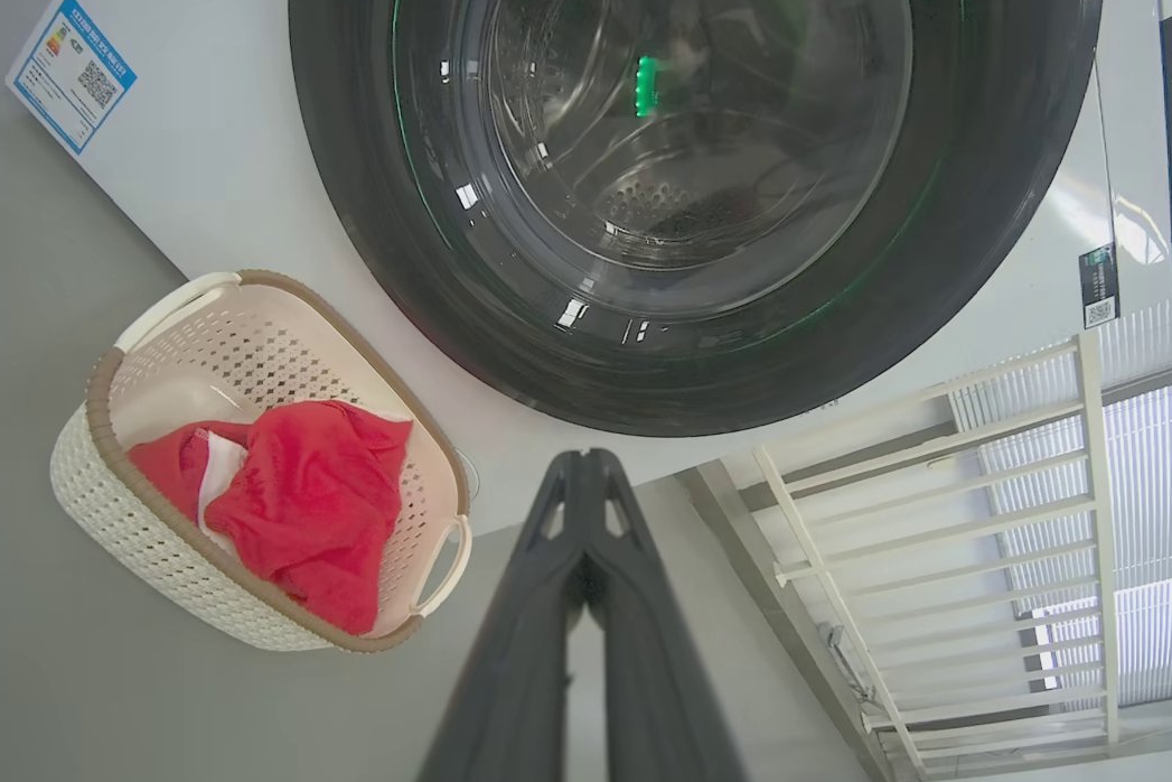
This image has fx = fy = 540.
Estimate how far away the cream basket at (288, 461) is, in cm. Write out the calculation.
Physical size ≈ 25.7 cm
Endpoints: (160, 590), (385, 365)
Size in pixels = √((385 − 160)² + (590 − 365)²) = 318 px
Distance from the camera = focal length × physical size / size in pixels = 540 × 25.7 / 318 = 43.6 cm
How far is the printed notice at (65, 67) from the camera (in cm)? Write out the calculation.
Physical size ≈ 7.7 cm
Endpoints: (36, 45), (115, 105)
Size in pixels = √((115 − 36)² + (105 − 45)²) = 99 px
Distance from the camera = focal length × physical size / size in pixels = 540 × 7.7 / 99 = 42.0 cm
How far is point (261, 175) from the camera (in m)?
0.44
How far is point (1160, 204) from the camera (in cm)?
36.9
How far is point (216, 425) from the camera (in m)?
0.46
